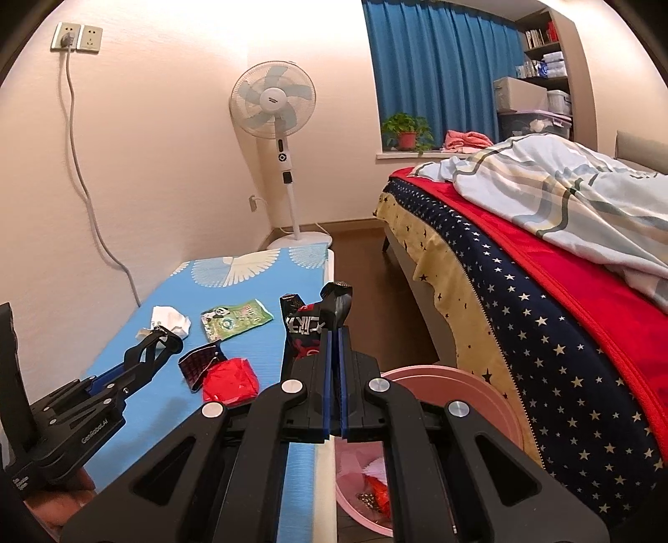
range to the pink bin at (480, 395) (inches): 12
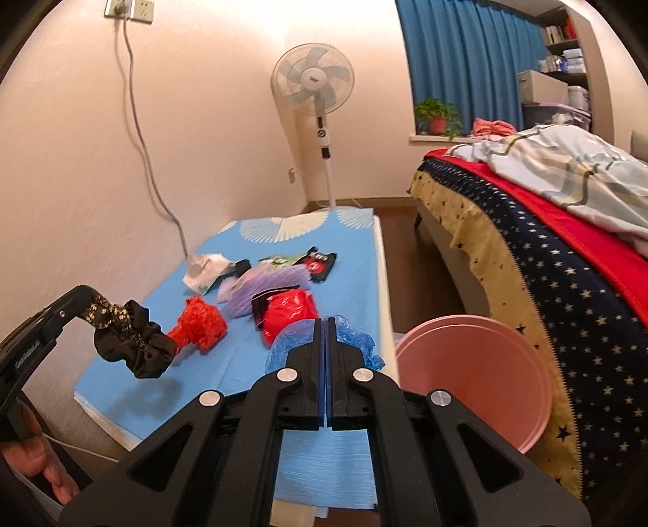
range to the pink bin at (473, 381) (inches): 14
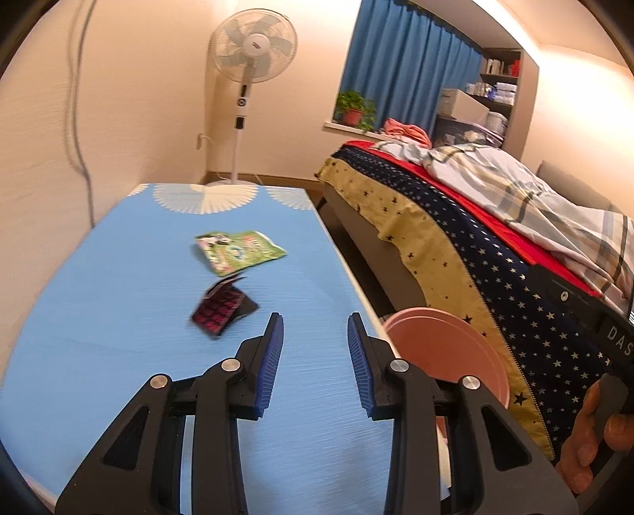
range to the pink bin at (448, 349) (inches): 16
